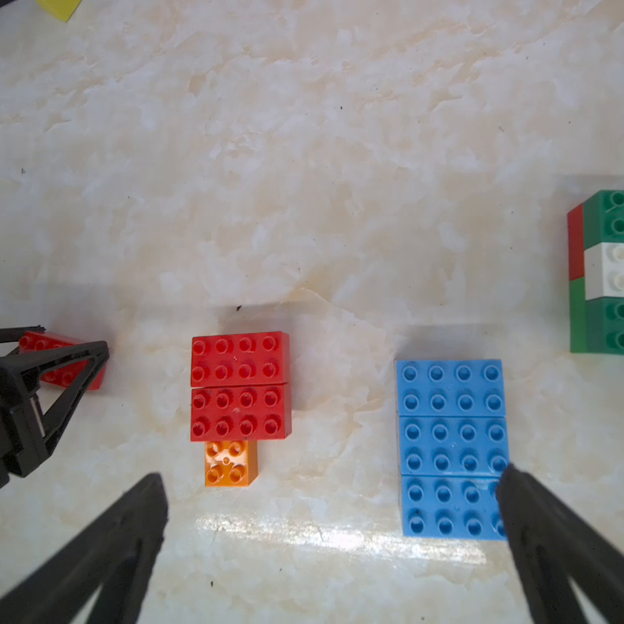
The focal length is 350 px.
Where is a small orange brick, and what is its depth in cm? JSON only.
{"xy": [229, 464], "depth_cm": 24.4}
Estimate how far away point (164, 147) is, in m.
0.311
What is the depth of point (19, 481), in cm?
28.0
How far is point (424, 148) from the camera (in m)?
0.283
